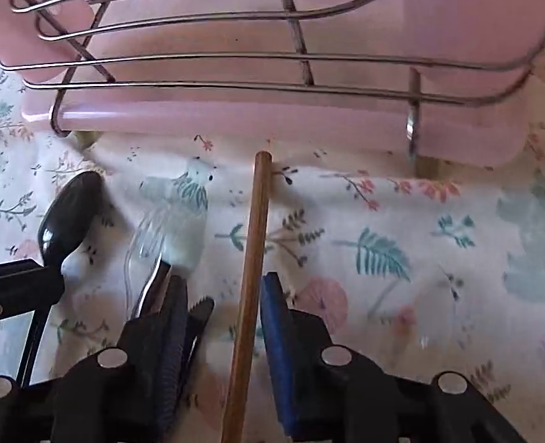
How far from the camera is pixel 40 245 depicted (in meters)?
0.168

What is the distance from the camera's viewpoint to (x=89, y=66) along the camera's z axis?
0.172 meters

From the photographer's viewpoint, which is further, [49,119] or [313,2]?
[49,119]

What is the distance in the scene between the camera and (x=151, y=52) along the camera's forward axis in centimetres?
17.1

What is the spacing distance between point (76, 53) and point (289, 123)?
0.124 metres

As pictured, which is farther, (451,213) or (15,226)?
(15,226)

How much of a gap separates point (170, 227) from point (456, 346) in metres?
0.133

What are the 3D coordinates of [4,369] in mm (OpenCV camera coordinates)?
(-146, 88, 166)

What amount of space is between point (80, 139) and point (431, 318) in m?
0.208

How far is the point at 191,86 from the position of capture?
149 millimetres

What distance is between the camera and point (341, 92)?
0.429ft

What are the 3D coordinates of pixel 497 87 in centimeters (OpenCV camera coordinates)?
(8.0, -4.4, 11.1)

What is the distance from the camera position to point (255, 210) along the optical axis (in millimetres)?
155

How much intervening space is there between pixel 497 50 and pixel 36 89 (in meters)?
0.219

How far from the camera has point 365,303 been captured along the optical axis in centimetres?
14.5

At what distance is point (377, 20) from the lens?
0.529ft

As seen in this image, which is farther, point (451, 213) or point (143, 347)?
point (451, 213)
